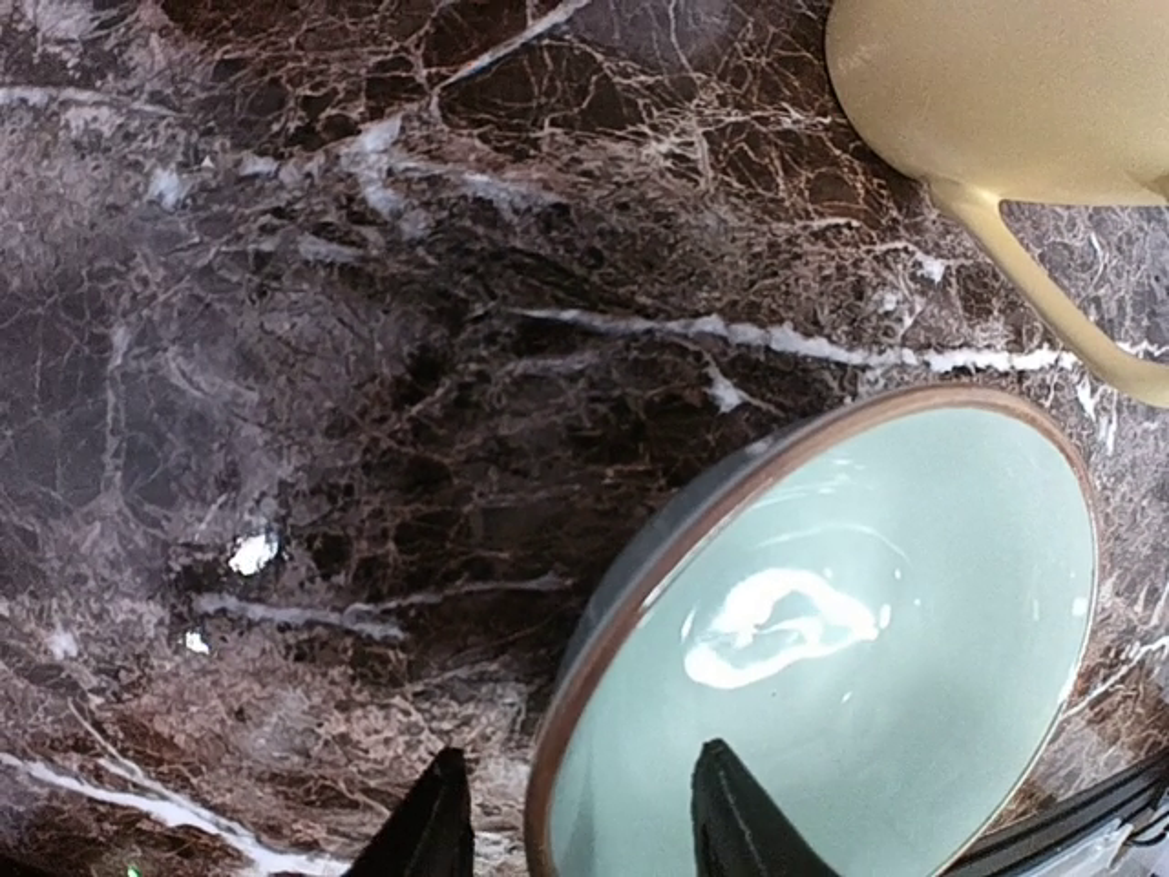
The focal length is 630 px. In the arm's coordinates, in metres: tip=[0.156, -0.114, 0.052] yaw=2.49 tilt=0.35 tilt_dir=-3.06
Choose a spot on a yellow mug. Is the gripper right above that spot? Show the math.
Yellow mug: at (996, 101)
Going straight down, the gripper lands at: (530, 651)
Offset right in the picture ~ 0.076 m
Offset up in the picture ~ 0.112 m
Picture right, in the arm's axes = (cos(yaw), sin(yaw)) = (cos(2.49), sin(2.49)) = (-0.795, 0.606)
Picture up, in the arm's axes = (-sin(yaw), cos(yaw)) = (-0.606, -0.795)
Move = offset right * picture right + offset up * picture up = 0.076 * (-0.795, 0.606) + 0.112 * (-0.606, -0.795) = (-0.128, -0.043) m
New position = tip + move = (0.156, -0.114) + (-0.128, -0.043) = (0.028, -0.157) m
Distance to move = sqrt((-0.128)**2 + (-0.043)**2) = 0.135 m
Lined up (within 0.02 m)? 0.135 >= 0.02, so no
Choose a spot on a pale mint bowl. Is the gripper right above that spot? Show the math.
Pale mint bowl: at (859, 603)
Going straight down, the gripper lands at: (530, 651)
Offset right in the picture ~ 0.069 m
Offset up in the picture ~ 0.010 m
Picture right, in the arm's axes = (cos(yaw), sin(yaw)) = (cos(2.49), sin(2.49)) = (-0.795, 0.606)
Picture up, in the arm's axes = (-sin(yaw), cos(yaw)) = (-0.606, -0.795)
Move = offset right * picture right + offset up * picture up = 0.069 * (-0.795, 0.606) + 0.010 * (-0.606, -0.795) = (-0.061, 0.034) m
New position = tip + move = (0.156, -0.114) + (-0.061, 0.034) = (0.095, -0.080) m
Distance to move = sqrt((-0.061)**2 + 0.034**2) = 0.070 m
Lined up (within 0.02 m)? 0.070 >= 0.02, so no
